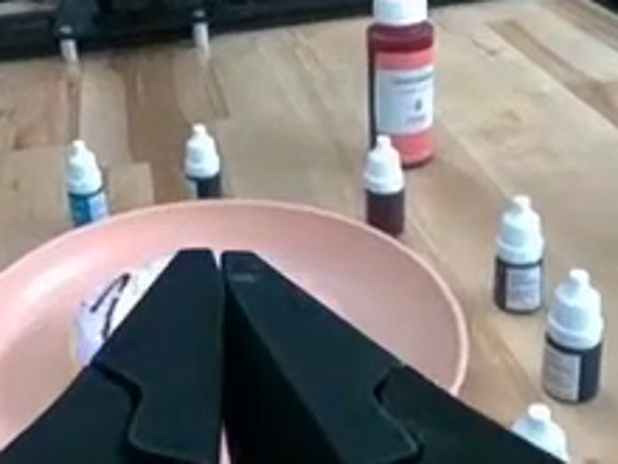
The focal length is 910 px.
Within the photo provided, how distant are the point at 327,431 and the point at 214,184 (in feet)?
1.330

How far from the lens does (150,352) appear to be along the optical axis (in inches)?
3.05

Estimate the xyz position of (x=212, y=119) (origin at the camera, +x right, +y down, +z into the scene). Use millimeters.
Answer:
(-60, -69, 557)

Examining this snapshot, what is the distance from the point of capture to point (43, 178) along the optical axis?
50.9cm

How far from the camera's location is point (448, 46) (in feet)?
2.180

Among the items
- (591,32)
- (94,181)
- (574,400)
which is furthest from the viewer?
(591,32)

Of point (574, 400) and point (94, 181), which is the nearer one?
point (574, 400)

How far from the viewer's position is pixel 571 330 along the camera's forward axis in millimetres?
342

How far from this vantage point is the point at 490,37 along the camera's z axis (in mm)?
679

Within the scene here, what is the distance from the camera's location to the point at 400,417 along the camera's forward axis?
0.069 meters

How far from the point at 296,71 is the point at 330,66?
0.025m

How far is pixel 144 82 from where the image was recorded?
24.34 inches

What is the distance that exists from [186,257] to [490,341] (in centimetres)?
28.8

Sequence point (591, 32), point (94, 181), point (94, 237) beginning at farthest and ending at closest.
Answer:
1. point (591, 32)
2. point (94, 181)
3. point (94, 237)

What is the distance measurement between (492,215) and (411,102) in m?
0.078

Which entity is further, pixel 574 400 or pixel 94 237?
pixel 94 237

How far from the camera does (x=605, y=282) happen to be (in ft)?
1.346

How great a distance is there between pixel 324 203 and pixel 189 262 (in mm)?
365

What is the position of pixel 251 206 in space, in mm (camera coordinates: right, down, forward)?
(-28, -12, 427)

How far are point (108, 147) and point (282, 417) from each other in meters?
0.470

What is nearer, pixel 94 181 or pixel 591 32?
pixel 94 181

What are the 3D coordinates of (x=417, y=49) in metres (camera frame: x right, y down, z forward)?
(0.054, -0.095, 0.484)

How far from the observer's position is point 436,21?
720mm
